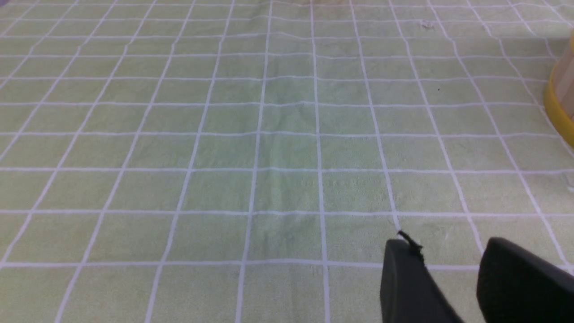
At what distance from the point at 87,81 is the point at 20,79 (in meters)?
0.06

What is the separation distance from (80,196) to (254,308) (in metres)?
0.14

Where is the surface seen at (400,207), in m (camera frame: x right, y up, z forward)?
(0.070, -0.025, 0.255)

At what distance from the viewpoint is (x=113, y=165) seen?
27.9 centimetres

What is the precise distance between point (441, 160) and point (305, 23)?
0.798 feet

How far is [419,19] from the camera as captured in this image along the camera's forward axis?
1.521 feet

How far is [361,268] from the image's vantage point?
0.22m

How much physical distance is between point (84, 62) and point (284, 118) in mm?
204

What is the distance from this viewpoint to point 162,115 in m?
0.32

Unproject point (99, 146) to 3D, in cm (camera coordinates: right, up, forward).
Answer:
(-13.6, 1.5, 29.3)

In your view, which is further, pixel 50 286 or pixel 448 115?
pixel 448 115

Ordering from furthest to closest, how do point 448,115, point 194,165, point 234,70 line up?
point 234,70
point 448,115
point 194,165

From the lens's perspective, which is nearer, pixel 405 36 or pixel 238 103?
pixel 238 103

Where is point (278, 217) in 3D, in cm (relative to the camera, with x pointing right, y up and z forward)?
(-0.6, -3.1, 24.8)

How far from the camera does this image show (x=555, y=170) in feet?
0.92

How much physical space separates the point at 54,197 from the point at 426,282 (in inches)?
9.59

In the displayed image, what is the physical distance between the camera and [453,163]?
0.28 meters

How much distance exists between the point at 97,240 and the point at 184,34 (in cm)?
26.1

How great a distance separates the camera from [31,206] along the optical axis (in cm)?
25.1

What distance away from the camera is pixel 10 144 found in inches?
11.50

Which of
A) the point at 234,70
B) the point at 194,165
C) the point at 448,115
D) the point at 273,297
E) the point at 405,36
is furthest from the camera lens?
the point at 405,36

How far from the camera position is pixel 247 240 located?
235 millimetres

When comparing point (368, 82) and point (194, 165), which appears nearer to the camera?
point (194, 165)
